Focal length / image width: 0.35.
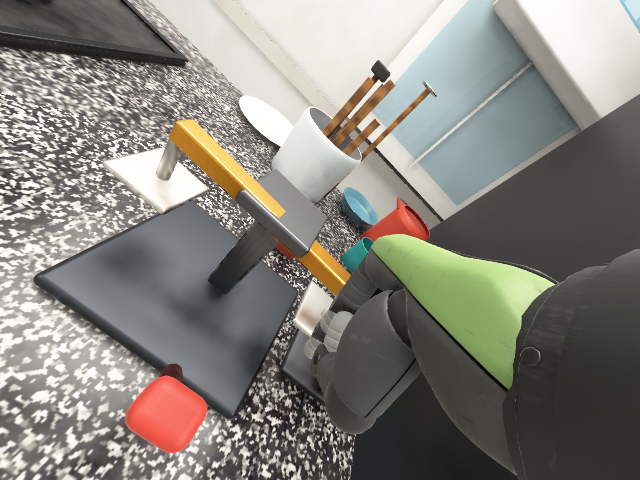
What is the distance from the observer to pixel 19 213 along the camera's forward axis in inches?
11.56

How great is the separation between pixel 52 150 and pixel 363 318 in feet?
1.69

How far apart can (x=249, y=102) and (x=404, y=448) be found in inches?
40.14

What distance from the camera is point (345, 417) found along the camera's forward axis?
0.09 meters

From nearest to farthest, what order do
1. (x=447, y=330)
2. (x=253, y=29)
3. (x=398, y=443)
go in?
(x=447, y=330) → (x=398, y=443) → (x=253, y=29)

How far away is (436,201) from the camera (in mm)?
1363

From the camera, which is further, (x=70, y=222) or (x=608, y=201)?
(x=608, y=201)

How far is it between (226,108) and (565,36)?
3.728 feet

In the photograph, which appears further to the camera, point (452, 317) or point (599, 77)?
point (599, 77)

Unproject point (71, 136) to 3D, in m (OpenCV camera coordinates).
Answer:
(-0.395, -0.164, 0.388)

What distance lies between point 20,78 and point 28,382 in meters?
0.47

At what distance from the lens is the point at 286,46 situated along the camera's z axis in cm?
125.3

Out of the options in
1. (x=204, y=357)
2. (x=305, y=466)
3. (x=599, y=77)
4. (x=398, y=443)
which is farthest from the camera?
(x=599, y=77)

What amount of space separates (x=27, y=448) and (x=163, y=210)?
23.4 centimetres

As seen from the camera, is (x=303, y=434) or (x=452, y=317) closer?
(x=452, y=317)

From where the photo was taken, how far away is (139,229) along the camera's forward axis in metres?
0.36

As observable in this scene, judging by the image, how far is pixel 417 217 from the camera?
825 mm

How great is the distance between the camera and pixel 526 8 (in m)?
0.80

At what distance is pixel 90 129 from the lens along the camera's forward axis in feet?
1.36

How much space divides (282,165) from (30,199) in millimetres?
488

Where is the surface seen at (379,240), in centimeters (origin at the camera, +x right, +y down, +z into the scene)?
(3.2, 0.0, 13.2)

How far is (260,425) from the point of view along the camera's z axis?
0.33 meters

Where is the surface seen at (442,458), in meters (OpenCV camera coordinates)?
(0.189, 0.338, 0.377)
